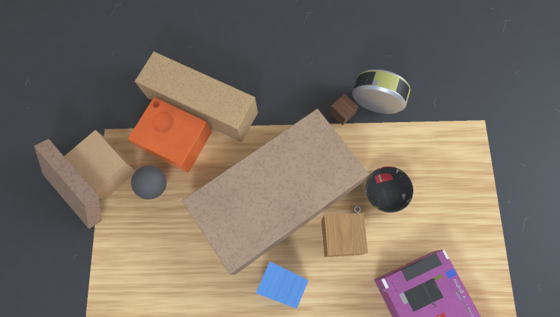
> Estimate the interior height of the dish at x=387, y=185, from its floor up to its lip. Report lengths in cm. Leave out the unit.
2.0
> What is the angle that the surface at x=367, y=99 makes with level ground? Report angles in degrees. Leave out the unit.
90
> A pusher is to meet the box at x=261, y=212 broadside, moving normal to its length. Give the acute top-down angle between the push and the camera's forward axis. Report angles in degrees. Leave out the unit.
35
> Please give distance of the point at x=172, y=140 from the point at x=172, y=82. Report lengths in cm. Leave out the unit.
8.9
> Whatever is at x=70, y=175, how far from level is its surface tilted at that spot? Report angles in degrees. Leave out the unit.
26
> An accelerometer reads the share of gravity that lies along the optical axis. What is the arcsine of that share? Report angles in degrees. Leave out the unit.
74
